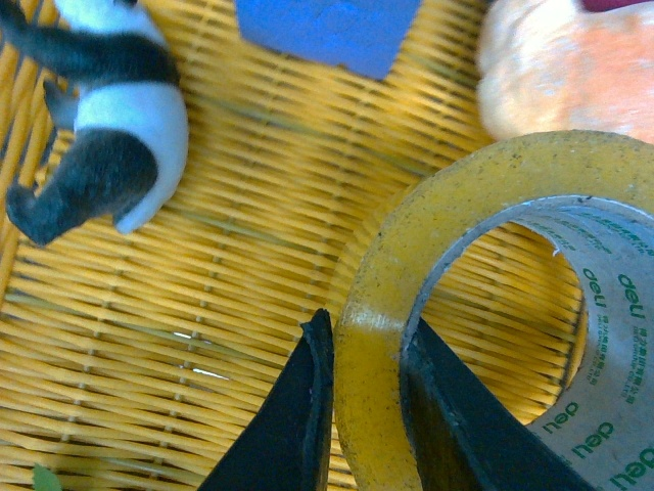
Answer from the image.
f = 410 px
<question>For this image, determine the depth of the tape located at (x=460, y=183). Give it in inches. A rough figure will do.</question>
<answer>3 in</answer>
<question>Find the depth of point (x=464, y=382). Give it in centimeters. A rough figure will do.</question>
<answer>7 cm</answer>
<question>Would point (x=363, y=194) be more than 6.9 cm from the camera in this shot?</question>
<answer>yes</answer>
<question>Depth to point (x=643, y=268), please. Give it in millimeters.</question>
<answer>113 mm</answer>
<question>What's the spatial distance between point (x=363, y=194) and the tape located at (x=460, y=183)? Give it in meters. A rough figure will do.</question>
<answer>0.07 m</answer>
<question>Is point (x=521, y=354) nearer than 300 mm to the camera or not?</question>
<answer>yes</answer>
